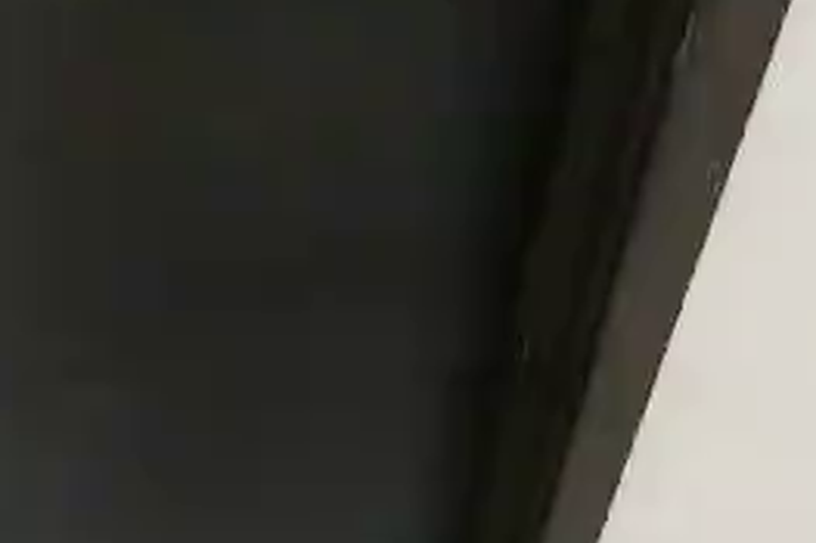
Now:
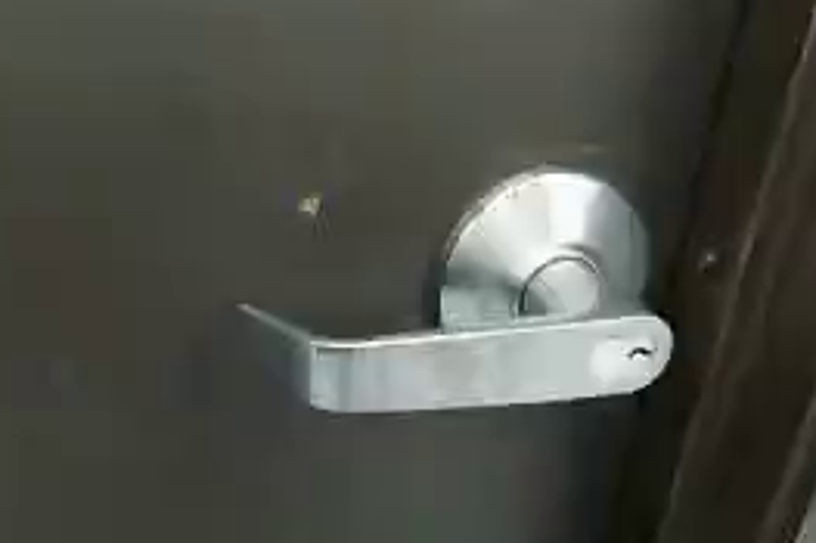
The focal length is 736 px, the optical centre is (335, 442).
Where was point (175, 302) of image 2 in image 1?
out of view
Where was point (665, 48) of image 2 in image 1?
out of view
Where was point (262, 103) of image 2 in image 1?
out of view
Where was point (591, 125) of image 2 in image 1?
out of view
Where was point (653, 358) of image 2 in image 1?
out of view
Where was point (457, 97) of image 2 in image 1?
out of view
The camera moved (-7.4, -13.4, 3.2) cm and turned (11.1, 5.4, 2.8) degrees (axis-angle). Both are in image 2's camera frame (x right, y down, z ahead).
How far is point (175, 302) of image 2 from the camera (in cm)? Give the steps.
In image 1: out of view, so can't triangulate
Estimated depth ≈ 27.4 cm
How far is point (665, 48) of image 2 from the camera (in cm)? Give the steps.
In image 1: out of view, so can't triangulate
Estimated depth ≈ 26.0 cm
